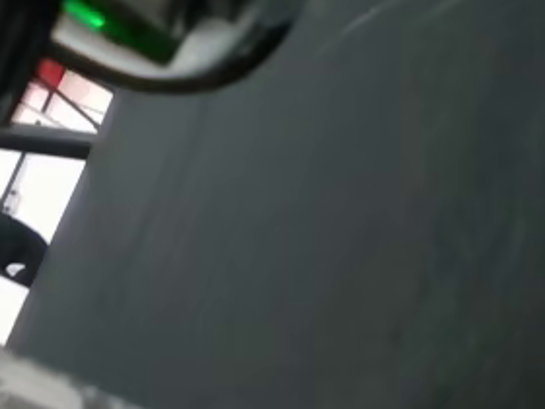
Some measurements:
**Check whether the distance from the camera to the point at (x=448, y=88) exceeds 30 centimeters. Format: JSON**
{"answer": false}

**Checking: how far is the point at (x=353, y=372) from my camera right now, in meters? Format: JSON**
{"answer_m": 0.197}

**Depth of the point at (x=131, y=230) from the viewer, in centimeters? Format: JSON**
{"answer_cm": 45.7}

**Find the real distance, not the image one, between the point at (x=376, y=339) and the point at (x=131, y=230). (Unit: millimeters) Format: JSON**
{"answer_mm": 272}

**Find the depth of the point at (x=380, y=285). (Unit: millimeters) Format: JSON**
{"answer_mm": 205}

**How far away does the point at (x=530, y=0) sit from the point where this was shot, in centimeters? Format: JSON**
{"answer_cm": 20.7}

